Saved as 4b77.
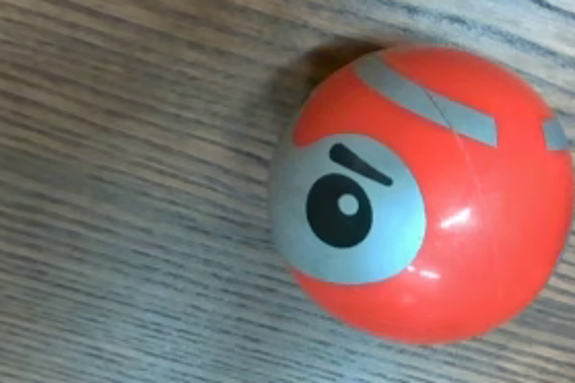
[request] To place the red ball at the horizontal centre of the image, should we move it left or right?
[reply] left
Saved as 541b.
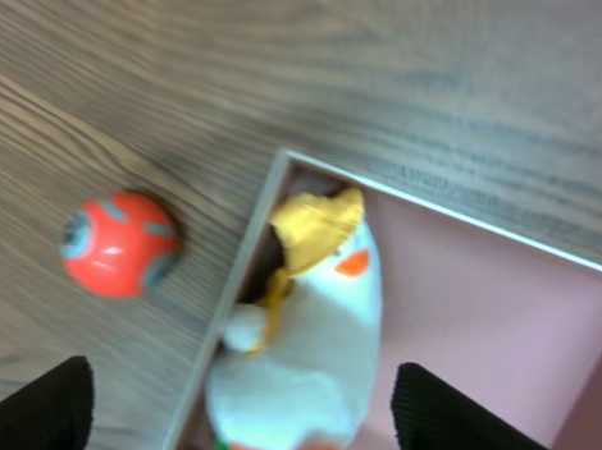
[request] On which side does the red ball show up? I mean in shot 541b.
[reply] left
